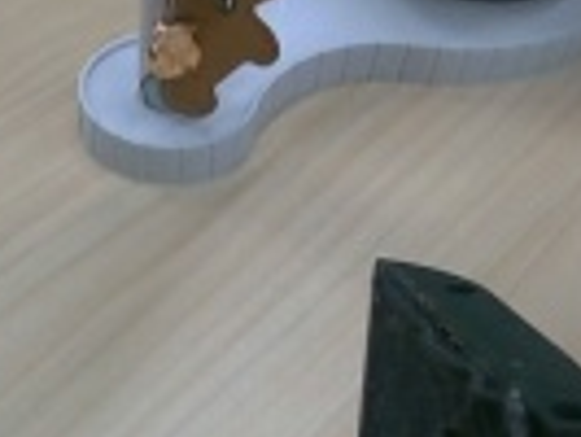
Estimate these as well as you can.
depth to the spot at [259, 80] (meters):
0.31
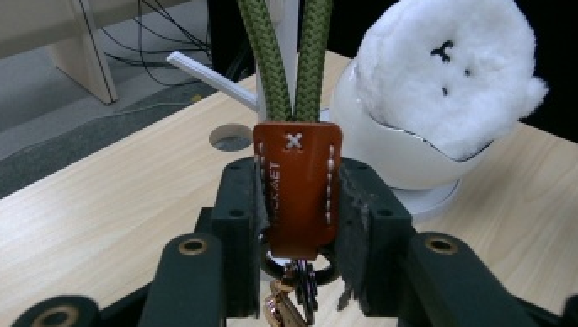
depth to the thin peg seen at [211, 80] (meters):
0.19
